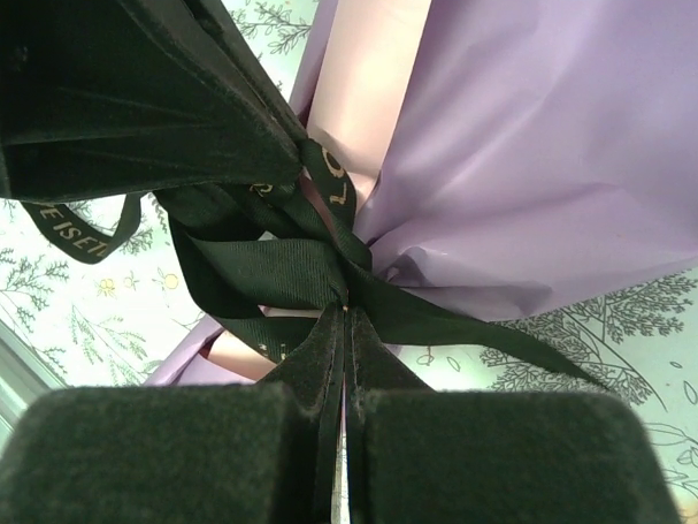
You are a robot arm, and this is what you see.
What's the distance from my viewpoint to the black ribbon near (275, 271)?
Maybe 0.158 m.
What's the distance from my viewpoint to the spot at (2, 237)?
Maybe 0.272 m.
What's the distance from my viewpoint to the spot at (361, 326)?
Maybe 0.121 m.
